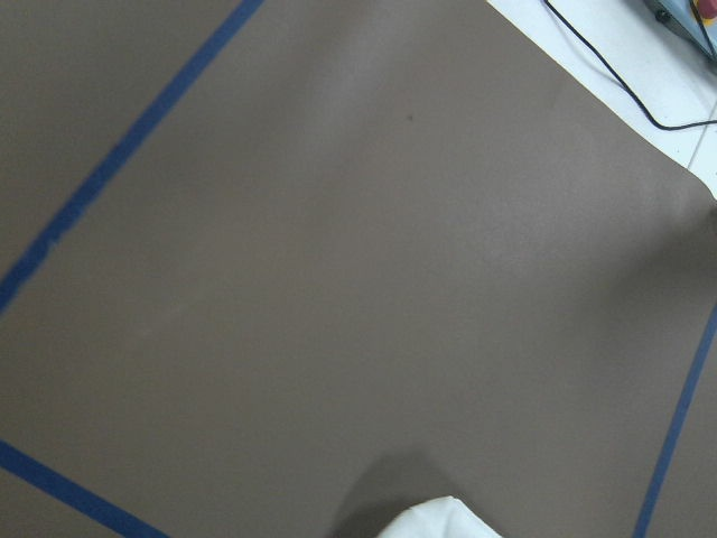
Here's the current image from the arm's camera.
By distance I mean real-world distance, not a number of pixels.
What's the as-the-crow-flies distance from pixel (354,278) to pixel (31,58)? 21.5 centimetres.
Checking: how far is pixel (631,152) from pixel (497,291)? 16.7 centimetres.
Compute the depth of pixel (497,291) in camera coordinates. 34.5 centimetres.
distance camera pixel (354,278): 31.7 centimetres.
